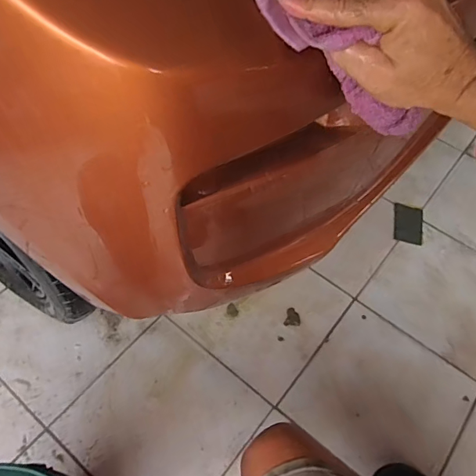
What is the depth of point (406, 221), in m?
1.09
